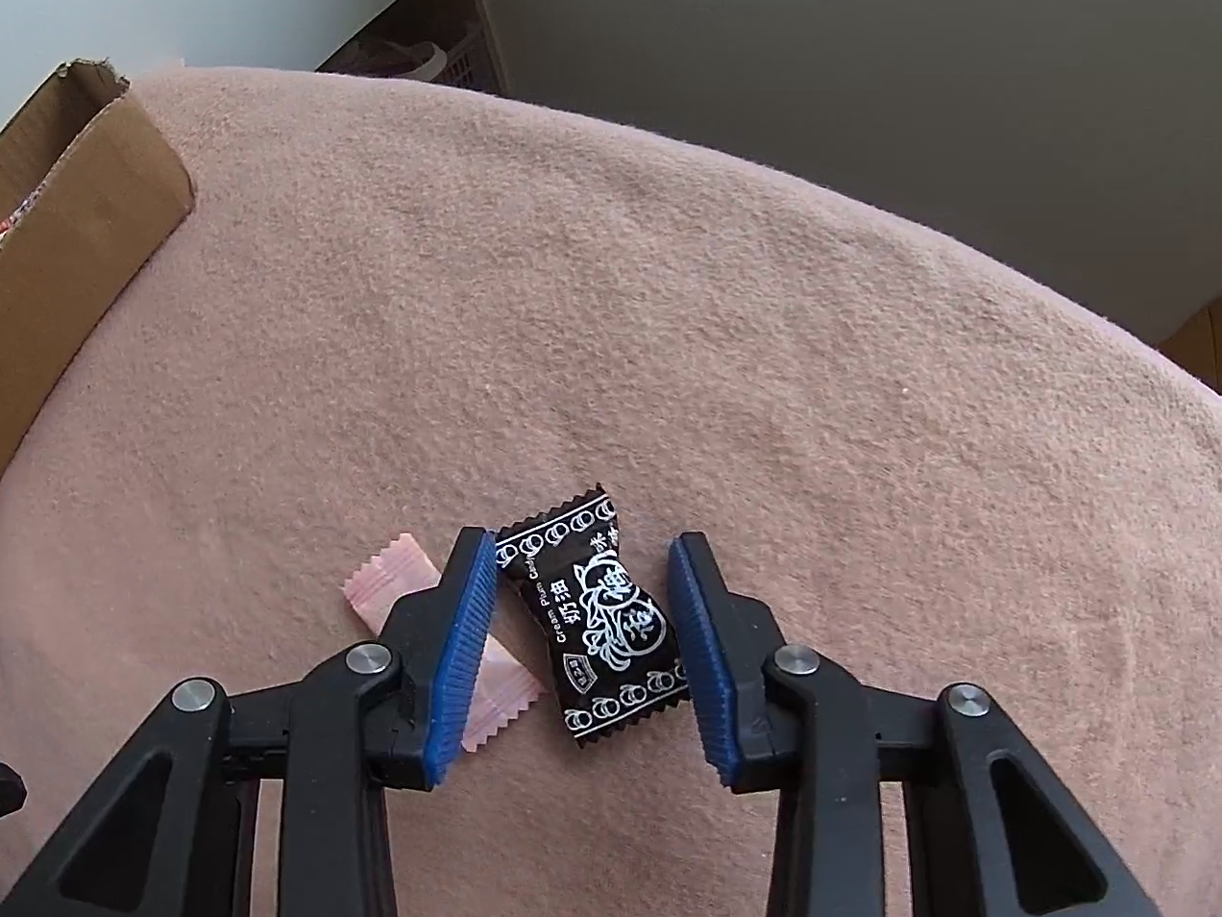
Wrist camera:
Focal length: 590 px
Input: How wide do my fingers need to spread to hold the black candy wrapper?
Output: Approximately 2.2 cm.
